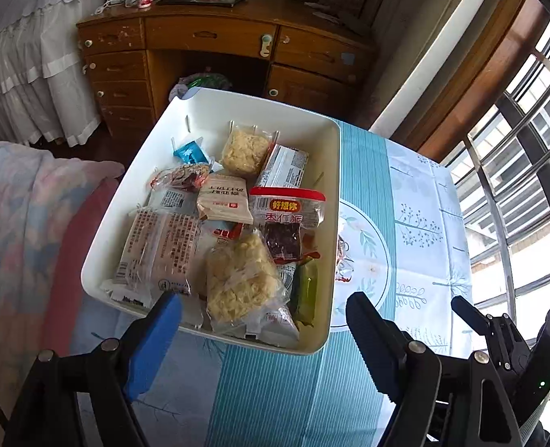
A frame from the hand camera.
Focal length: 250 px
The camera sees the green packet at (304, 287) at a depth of 25.1cm.
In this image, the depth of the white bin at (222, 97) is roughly 33.4cm.
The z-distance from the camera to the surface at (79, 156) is 100.8cm.
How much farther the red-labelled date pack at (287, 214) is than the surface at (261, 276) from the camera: 7.6cm.
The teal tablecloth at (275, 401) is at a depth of 24.3cm.
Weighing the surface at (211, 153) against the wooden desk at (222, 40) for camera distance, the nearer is the surface at (211, 153).
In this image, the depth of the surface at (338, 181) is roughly 28.8cm.
